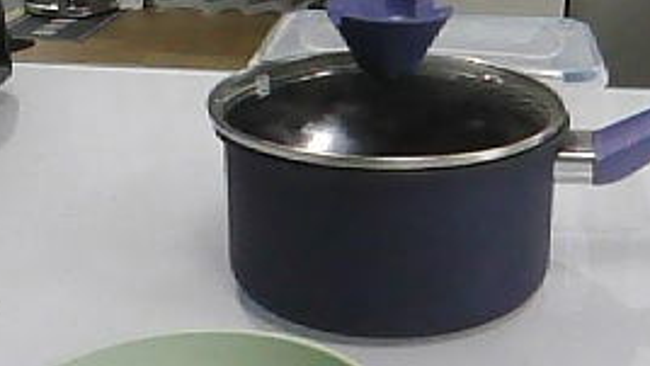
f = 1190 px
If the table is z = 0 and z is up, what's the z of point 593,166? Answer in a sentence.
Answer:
Its height is 2.4 in.
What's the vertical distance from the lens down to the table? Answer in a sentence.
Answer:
It's 10.8 in up.
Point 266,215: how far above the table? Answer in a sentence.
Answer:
It's 2.1 in up.
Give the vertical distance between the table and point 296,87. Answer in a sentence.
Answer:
Its height is 3.8 in.
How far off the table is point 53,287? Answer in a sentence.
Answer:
It's 0.0 in up.
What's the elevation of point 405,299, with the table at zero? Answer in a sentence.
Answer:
It's 0.9 in up.
